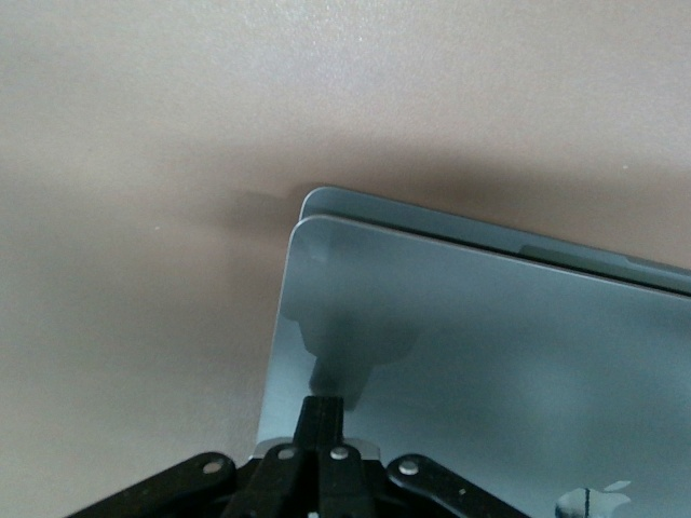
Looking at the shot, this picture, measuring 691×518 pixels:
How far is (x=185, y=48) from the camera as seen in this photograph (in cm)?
14.1

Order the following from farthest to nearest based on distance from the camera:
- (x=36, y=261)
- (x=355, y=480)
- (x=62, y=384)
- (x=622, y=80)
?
(x=62, y=384) > (x=36, y=261) > (x=622, y=80) > (x=355, y=480)

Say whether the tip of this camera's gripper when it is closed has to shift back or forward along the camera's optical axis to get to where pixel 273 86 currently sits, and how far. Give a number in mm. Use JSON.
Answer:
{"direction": "back", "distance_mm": 19}

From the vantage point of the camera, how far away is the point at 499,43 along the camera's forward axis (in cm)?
13.9

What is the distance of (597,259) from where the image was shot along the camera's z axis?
0.539ft

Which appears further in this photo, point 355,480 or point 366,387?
point 366,387

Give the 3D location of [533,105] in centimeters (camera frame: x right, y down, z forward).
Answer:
(6.5, -5.6, 14.6)

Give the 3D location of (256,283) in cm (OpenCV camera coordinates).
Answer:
(-3.8, 0.8, 17.4)

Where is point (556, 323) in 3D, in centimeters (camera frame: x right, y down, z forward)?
(8.1, 2.3, 16.3)

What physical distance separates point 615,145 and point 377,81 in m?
0.09

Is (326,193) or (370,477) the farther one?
(326,193)

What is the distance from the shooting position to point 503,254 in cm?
15.8

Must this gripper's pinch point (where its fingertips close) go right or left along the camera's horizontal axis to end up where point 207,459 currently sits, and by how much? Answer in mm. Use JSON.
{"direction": "left", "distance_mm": 27}

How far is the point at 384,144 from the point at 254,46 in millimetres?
55

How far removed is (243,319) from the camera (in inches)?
7.10

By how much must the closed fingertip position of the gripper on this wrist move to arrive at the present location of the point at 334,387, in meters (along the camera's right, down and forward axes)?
(0.004, -0.009, 0.017)

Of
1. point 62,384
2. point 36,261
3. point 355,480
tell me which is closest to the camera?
point 355,480

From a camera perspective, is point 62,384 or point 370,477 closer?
point 370,477

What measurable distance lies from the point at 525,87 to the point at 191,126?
0.12 meters

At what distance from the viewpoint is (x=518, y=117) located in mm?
148

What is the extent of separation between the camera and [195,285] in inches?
6.88

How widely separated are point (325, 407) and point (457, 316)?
2.40 inches

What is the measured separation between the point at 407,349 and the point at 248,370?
0.07m

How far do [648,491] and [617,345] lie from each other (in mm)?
83

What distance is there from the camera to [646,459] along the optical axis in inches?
7.33

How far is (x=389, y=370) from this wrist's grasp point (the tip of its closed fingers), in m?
0.03

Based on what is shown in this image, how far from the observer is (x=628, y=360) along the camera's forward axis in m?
0.17
